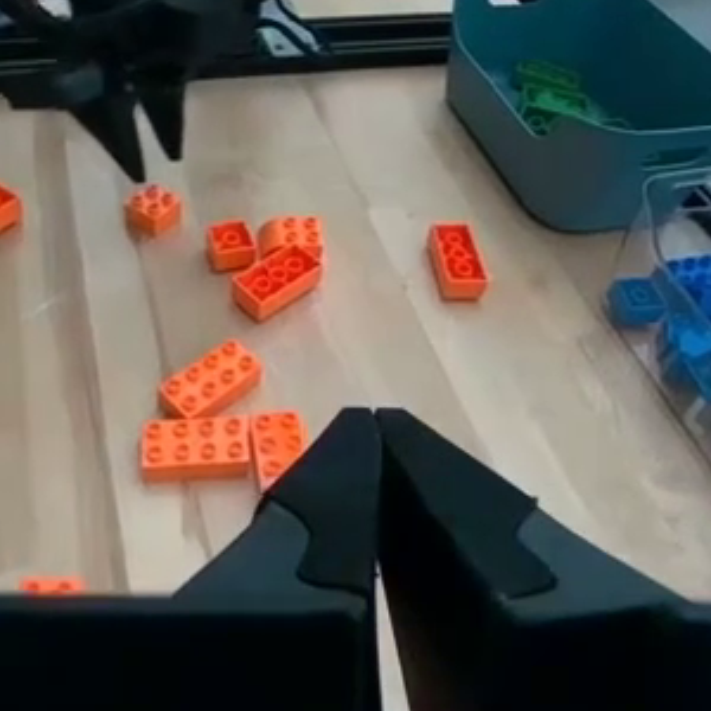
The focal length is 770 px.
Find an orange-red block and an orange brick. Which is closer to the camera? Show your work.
Orange-red block: pixel (458, 268), depth ~ 58.6 cm
Orange brick: pixel (216, 380), depth ~ 49.6 cm
Depths: 49.6 < 58.6
Closer to the camera: orange brick
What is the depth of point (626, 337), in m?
0.580
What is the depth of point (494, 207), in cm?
67.3
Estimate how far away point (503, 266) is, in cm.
62.2
